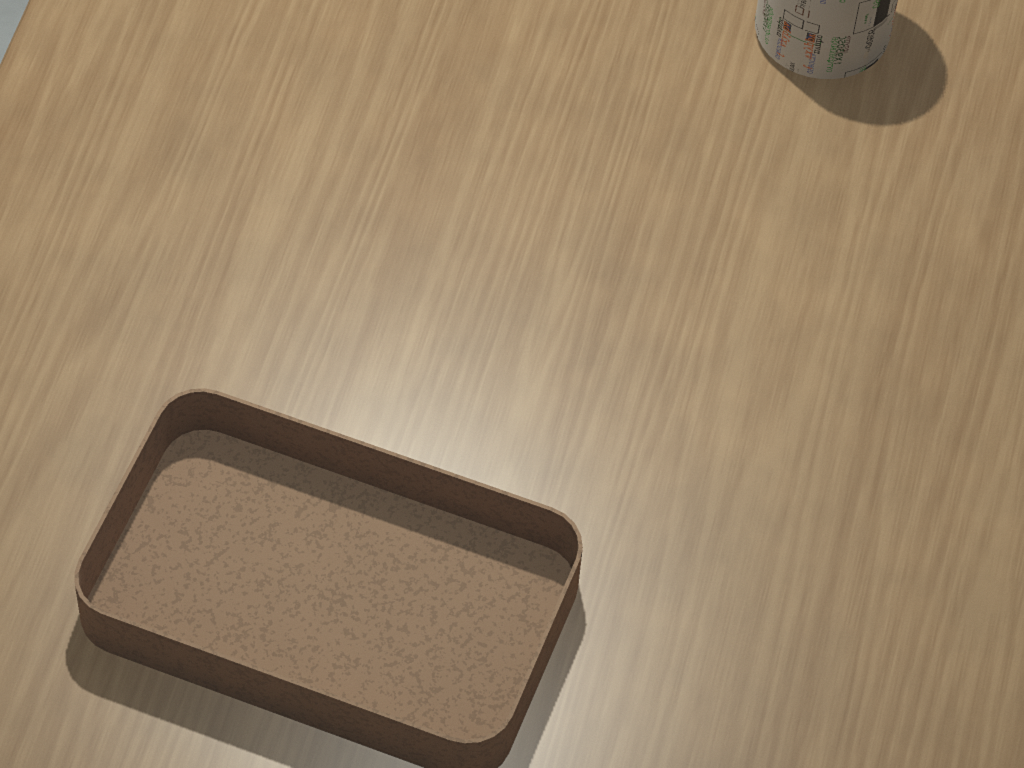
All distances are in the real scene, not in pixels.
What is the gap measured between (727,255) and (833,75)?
0.460ft

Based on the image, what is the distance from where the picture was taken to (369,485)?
1693 mm

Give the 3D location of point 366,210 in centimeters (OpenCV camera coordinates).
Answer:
(-8.2, -9.8, 179.6)

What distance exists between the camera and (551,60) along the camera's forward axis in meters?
1.860

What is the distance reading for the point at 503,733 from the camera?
62.19 inches

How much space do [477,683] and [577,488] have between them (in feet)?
0.430

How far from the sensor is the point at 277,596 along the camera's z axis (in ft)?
5.428

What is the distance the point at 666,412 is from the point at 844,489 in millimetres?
106

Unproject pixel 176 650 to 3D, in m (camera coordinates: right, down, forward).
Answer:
(-0.169, 0.135, 1.604)

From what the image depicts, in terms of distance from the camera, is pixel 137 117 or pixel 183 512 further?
pixel 137 117

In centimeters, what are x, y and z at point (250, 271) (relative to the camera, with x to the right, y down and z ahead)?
(-14.6, -6.3, 177.0)

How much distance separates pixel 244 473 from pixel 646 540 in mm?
217

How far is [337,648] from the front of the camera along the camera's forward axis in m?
1.639

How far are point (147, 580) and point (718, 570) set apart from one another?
300mm

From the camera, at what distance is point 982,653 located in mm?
1655

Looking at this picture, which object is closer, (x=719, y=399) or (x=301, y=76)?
(x=719, y=399)

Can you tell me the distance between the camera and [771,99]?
185.0 cm

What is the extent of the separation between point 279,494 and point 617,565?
18.3cm

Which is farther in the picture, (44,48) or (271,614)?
(44,48)

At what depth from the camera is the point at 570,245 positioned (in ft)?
5.866

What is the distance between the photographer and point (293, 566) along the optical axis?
1.665 metres
